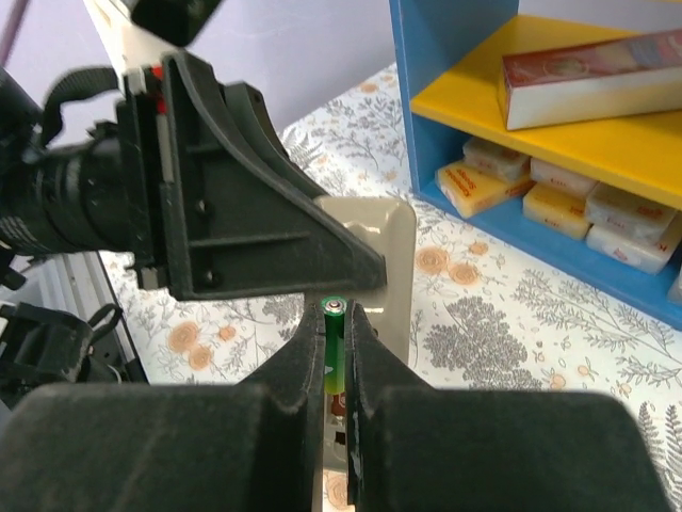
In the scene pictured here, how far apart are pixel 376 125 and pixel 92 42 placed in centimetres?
39.8

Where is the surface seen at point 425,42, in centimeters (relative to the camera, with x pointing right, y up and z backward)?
(8.2, 21.3, -40.5)

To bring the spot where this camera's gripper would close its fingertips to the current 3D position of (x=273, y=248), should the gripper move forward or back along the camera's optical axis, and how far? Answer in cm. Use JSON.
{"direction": "forward", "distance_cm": 2.6}

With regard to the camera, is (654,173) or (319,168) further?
(319,168)

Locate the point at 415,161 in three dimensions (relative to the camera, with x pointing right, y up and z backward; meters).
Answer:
(0.087, 0.117, -0.496)

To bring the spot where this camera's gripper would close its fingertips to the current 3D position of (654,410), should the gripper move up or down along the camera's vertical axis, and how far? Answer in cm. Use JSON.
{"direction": "down", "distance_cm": 10.4}

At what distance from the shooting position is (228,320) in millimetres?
492

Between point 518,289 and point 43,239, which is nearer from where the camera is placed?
point 43,239

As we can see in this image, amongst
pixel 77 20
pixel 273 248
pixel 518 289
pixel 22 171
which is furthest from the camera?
pixel 77 20

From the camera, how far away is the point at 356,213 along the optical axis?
0.18 metres

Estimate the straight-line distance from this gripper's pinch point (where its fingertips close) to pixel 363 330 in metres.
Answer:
0.03

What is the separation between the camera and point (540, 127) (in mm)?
365

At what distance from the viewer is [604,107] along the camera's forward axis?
1.126 ft

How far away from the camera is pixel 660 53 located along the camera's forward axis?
32.8 cm

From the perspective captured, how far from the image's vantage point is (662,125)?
0.34m

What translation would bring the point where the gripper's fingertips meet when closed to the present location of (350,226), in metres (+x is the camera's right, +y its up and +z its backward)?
(0.005, 0.033, -0.027)

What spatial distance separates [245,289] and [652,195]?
1.009 ft

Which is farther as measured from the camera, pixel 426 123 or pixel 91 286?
pixel 91 286

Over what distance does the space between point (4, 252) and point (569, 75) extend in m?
0.41

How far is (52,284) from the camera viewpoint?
60.6 cm

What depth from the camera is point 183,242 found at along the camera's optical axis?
167 millimetres

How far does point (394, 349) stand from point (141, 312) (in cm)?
44.7

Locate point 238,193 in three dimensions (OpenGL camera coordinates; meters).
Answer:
(-0.043, 0.028, -0.175)

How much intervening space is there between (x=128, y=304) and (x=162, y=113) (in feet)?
1.44

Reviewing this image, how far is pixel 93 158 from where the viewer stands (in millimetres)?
190

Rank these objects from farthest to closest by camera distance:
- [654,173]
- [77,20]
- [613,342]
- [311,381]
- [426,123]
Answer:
[77,20], [426,123], [613,342], [654,173], [311,381]

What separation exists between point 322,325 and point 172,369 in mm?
407
